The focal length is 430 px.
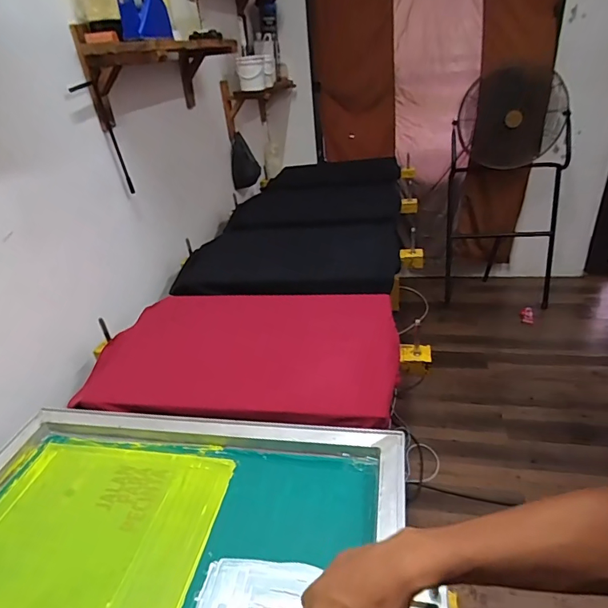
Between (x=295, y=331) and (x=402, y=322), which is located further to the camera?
(x=402, y=322)

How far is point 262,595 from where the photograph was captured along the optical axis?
20.32 inches

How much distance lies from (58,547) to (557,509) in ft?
2.048

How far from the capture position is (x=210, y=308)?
3.607ft

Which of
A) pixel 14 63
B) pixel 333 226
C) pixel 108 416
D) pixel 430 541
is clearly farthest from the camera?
pixel 333 226

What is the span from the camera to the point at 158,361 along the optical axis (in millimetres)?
1055

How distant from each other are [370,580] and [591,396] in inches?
78.20

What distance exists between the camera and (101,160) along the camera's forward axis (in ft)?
3.871

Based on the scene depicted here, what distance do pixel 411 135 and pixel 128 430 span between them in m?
2.237

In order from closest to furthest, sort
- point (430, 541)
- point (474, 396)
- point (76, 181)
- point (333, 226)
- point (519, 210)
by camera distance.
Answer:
point (430, 541), point (76, 181), point (333, 226), point (474, 396), point (519, 210)

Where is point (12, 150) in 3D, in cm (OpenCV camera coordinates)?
(-61.7, -32.6, 91.8)

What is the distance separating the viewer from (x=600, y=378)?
2.012m

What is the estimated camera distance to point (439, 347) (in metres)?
2.288

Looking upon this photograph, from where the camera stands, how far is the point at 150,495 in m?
0.656

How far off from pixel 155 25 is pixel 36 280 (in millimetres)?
690

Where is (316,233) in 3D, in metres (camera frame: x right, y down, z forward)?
(0.049, -0.269, 1.653)

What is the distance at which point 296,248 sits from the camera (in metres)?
1.736

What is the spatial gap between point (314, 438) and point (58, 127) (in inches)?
37.03

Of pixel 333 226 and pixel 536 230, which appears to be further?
pixel 536 230

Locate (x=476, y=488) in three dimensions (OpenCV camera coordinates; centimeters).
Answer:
(61.2, 65.5, 153.6)

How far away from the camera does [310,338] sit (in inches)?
37.88

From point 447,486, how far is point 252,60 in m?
1.815

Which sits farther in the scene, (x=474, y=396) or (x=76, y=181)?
(x=474, y=396)
